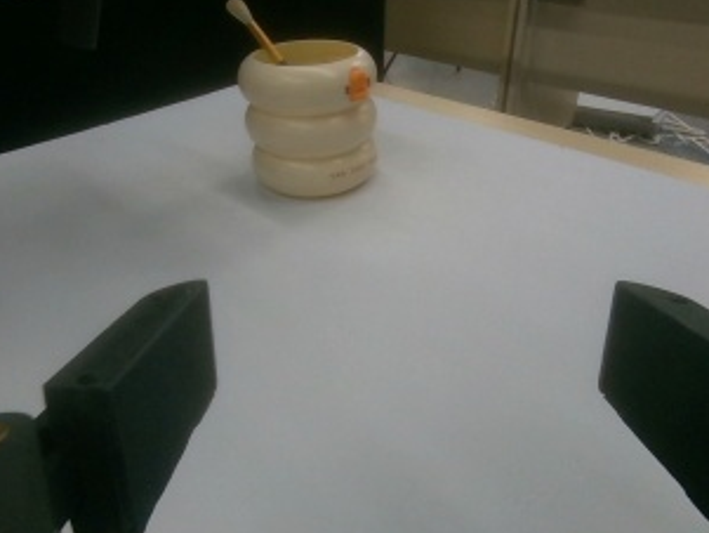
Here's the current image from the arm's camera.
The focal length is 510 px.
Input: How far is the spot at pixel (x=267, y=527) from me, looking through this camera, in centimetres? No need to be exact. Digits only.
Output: 20
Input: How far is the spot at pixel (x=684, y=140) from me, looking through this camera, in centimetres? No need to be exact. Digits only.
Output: 207
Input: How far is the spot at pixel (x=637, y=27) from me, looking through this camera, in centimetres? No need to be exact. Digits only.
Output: 141
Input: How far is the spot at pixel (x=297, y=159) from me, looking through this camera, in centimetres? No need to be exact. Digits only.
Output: 38
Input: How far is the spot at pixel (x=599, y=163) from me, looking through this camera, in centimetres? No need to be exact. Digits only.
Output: 44
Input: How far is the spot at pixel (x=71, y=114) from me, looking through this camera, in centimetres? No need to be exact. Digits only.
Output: 84
